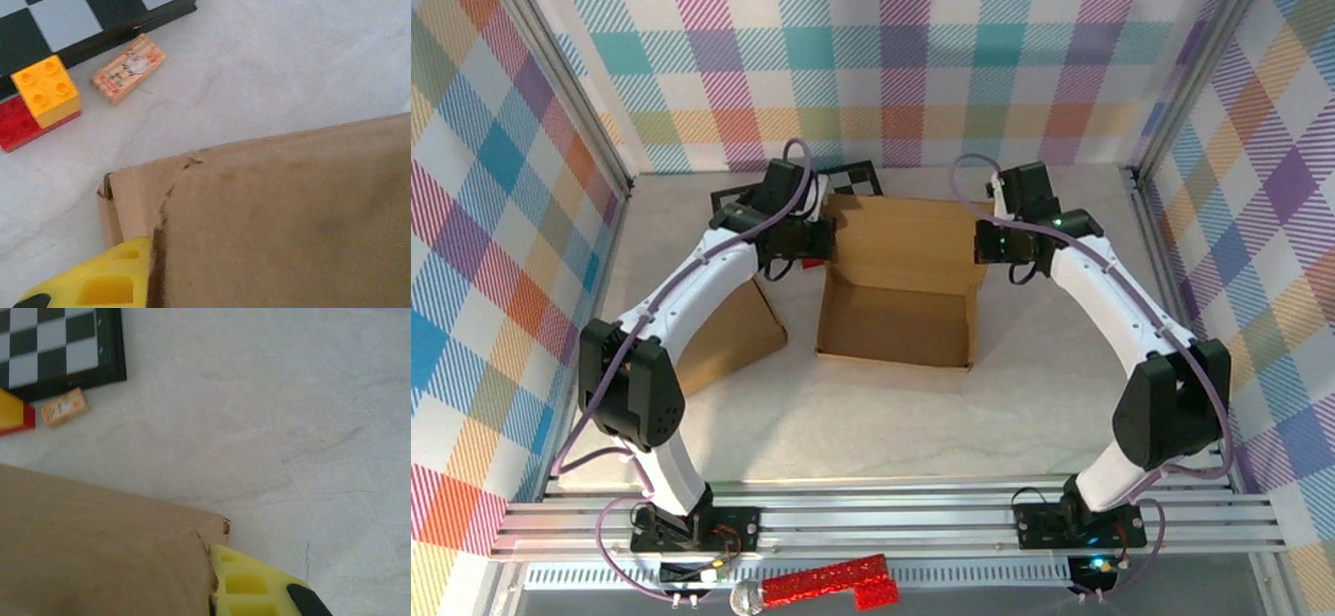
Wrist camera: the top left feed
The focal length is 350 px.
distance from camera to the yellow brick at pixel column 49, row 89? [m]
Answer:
about 0.22 metres
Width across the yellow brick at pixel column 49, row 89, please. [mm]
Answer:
about 33 millimetres
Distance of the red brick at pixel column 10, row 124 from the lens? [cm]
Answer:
about 25 centimetres
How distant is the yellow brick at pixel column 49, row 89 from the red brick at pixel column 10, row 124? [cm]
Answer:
about 5 centimetres
